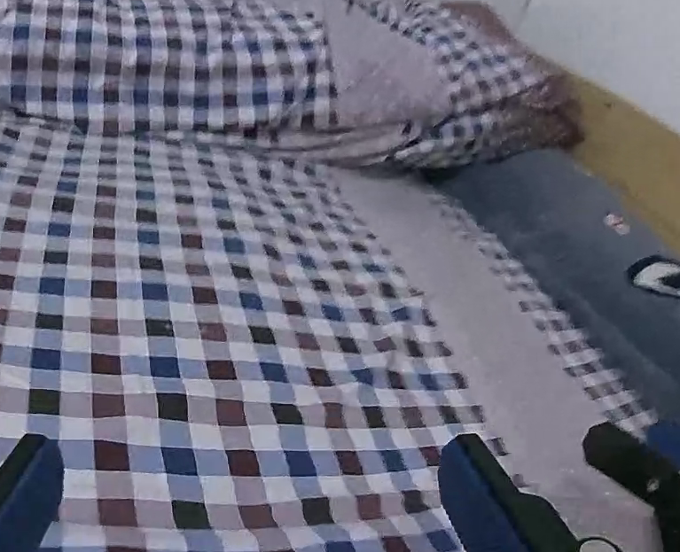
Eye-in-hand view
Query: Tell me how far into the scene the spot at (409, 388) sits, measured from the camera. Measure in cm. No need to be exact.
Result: 58 cm.
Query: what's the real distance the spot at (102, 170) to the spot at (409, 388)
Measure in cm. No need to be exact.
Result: 48 cm.
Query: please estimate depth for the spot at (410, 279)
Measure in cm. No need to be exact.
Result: 77 cm.
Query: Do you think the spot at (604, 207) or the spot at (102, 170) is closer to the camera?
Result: The spot at (102, 170).
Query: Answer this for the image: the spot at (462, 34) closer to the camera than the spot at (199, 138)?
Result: No.
